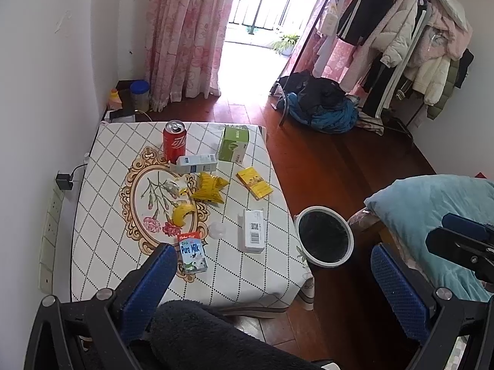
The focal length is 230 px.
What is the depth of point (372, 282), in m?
1.015
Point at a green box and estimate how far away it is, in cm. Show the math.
Position in the image: (233, 145)
Edge pixels: (230, 161), (237, 127)
Size in pixels = sqrt((237 - 230)**2 + (161 - 127)**2) = 35 px
Physical size ~ 10.2 cm
Depth = focal length * physical size / size in pixels = 230 * 10.2 / 35 = 67.0 cm
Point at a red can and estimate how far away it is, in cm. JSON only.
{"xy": [174, 145], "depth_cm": 54.8}
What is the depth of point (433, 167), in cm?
187.8
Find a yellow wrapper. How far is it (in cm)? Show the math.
Position in the image: (208, 186)
Edge pixels: (207, 201), (214, 175)
Size in pixels = sqrt((214 - 207)**2 + (201 - 175)**2) = 27 px
Physical size ~ 6.7 cm
Depth = focal length * physical size / size in pixels = 230 * 6.7 / 27 = 57.1 cm
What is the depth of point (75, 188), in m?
0.699
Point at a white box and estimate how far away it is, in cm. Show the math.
Position in the image: (253, 230)
Edge pixels: (240, 231), (264, 231)
Size in pixels = 264 - 240 = 24 px
Physical size ~ 5.5 cm
Depth = focal length * physical size / size in pixels = 230 * 5.5 / 24 = 52.7 cm
